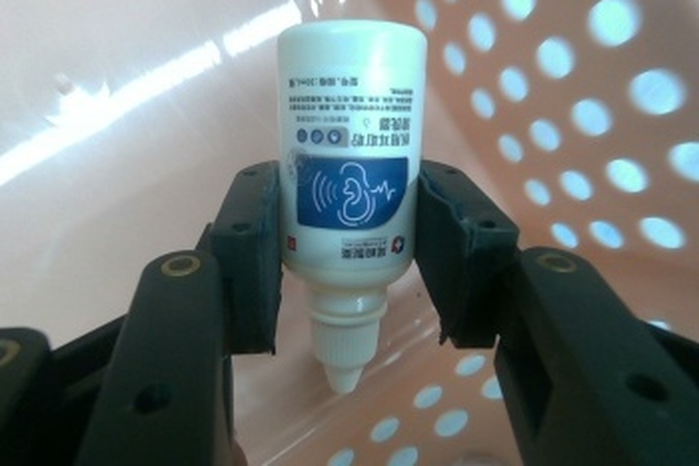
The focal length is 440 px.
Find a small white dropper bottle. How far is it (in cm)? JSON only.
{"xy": [352, 175], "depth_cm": 9.3}
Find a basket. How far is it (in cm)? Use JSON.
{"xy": [600, 107], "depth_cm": 9.0}
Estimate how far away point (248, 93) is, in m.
0.137
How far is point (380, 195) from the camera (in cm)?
9.5
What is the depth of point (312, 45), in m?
0.089
